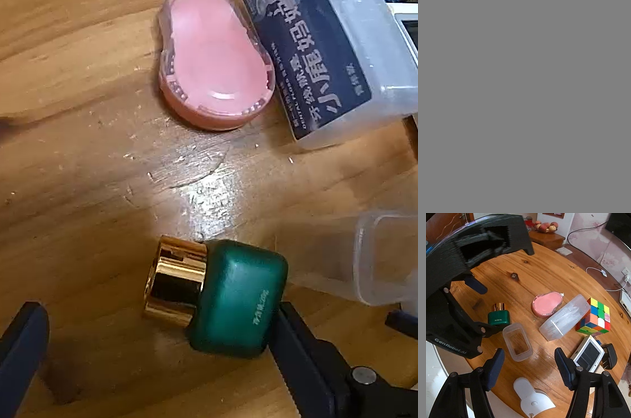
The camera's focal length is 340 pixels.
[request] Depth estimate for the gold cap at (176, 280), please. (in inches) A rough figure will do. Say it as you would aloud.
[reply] four inches
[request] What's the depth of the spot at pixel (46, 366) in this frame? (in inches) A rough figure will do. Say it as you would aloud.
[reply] five inches
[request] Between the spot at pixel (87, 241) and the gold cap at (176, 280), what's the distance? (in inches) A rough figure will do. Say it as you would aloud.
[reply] two inches
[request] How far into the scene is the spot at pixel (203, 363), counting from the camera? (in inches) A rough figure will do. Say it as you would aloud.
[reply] five inches
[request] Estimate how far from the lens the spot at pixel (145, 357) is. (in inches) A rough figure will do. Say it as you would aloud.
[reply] five inches
